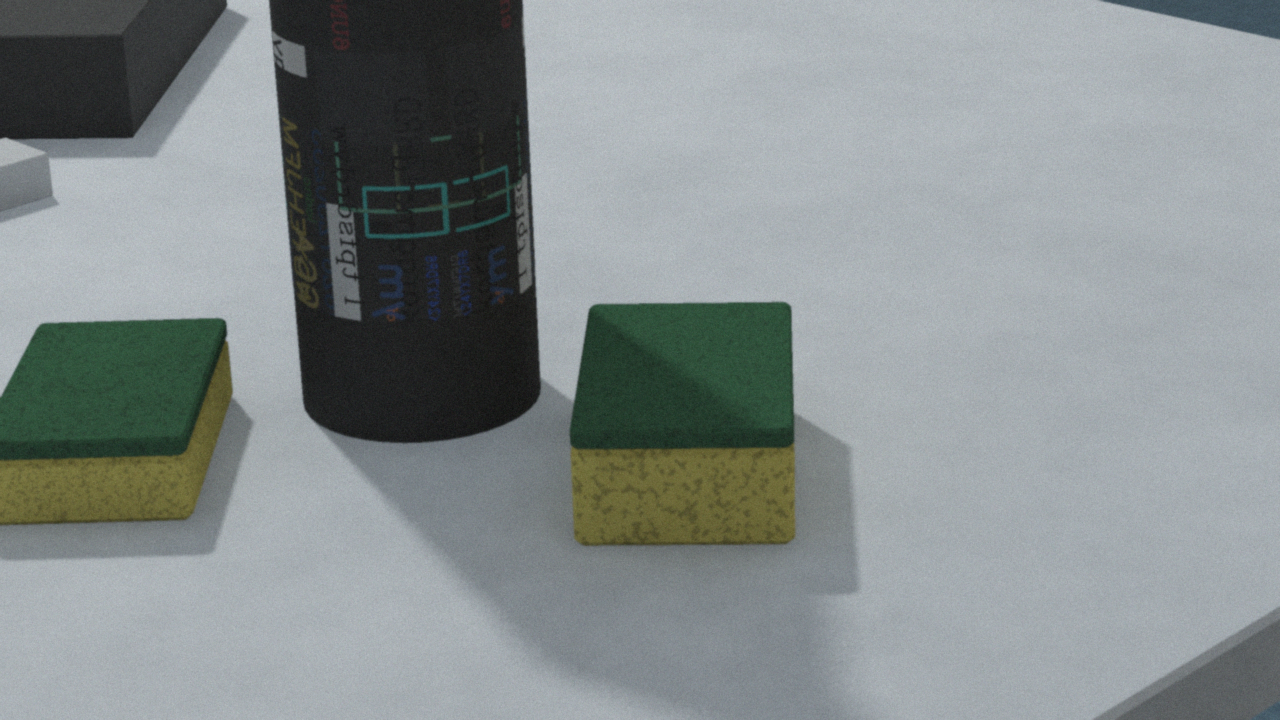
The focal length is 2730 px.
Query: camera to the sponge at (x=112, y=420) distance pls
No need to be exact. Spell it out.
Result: seventy-nine centimetres
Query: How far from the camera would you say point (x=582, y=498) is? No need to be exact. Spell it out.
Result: seventy-six centimetres
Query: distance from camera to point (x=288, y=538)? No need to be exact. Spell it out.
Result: seventy-eight centimetres
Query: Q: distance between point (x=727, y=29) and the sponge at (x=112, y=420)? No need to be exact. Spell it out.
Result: fifty-two centimetres
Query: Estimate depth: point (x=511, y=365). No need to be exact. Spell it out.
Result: eighty-four centimetres
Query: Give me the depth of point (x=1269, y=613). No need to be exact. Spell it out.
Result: seventy-two centimetres
